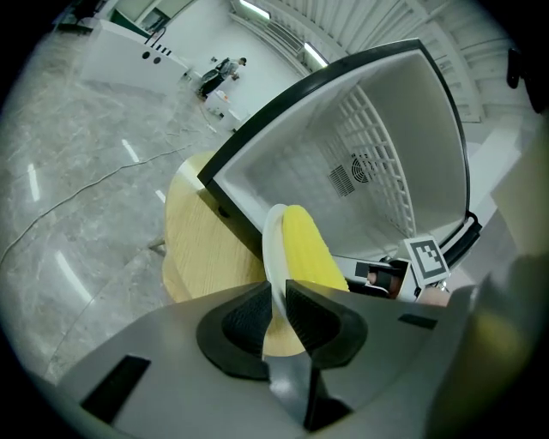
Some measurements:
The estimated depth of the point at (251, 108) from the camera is 111 in.
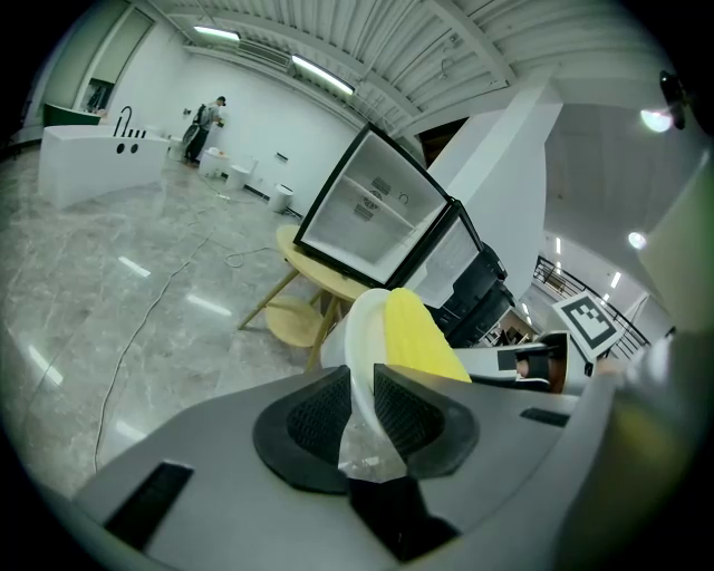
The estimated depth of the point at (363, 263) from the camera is 30 in.
